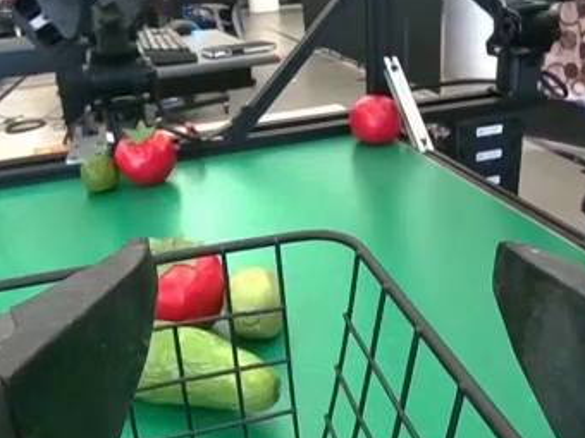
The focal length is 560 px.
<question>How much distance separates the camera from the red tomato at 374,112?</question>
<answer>75.3 centimetres.</answer>
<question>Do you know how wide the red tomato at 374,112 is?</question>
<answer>6.7 centimetres.</answer>
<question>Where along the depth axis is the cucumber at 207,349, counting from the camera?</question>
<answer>32.2 centimetres.</answer>
